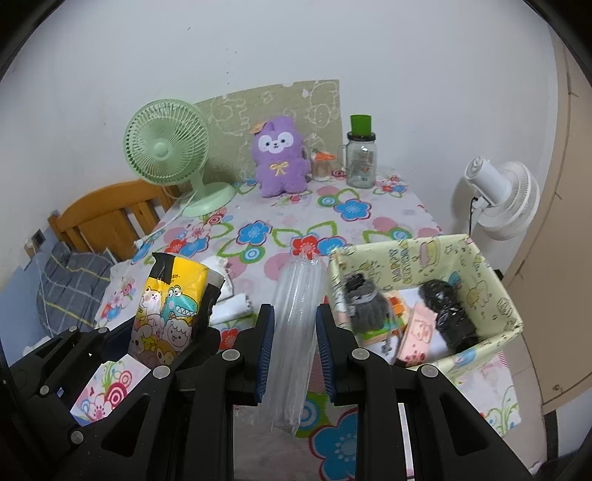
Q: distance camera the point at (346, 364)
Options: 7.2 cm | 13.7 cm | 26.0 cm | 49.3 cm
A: 7.2 cm
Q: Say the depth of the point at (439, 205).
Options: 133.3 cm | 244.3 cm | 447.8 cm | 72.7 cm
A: 72.7 cm
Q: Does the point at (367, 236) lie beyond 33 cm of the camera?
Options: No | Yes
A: Yes
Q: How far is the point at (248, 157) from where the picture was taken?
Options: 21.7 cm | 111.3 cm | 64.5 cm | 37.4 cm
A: 64.5 cm
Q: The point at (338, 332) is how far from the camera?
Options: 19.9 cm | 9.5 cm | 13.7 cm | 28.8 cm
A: 9.5 cm
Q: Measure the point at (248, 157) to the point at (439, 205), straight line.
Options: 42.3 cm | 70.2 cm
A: 70.2 cm
